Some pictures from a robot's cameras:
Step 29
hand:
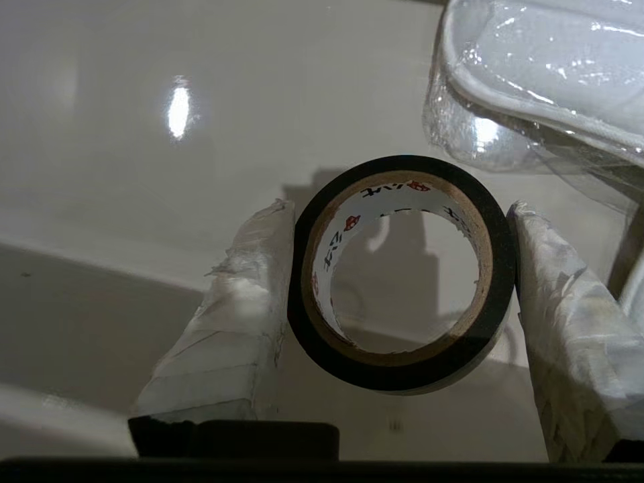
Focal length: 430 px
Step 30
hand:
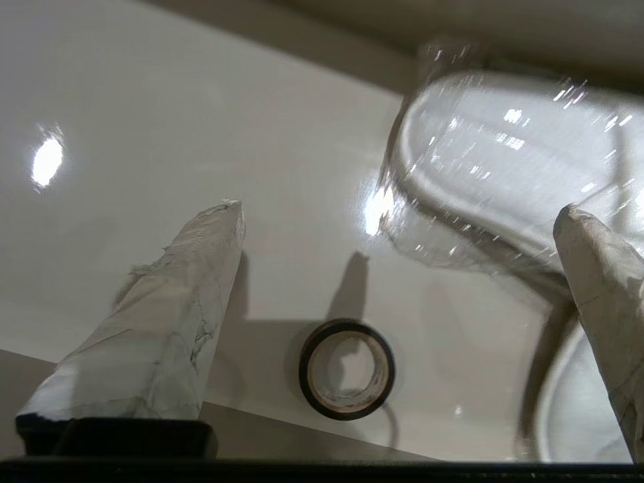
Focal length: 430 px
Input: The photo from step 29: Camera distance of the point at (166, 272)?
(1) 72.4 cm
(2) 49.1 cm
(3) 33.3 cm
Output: 3
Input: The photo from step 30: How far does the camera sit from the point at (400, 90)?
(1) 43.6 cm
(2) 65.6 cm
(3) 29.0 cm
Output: 3
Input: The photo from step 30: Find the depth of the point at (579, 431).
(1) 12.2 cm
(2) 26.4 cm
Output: 2
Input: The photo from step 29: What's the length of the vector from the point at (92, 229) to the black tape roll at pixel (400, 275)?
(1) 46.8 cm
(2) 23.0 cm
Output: 2
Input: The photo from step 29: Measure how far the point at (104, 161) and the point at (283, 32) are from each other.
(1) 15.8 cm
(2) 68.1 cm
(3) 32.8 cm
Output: 1
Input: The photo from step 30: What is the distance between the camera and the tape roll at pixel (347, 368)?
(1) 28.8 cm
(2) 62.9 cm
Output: 1
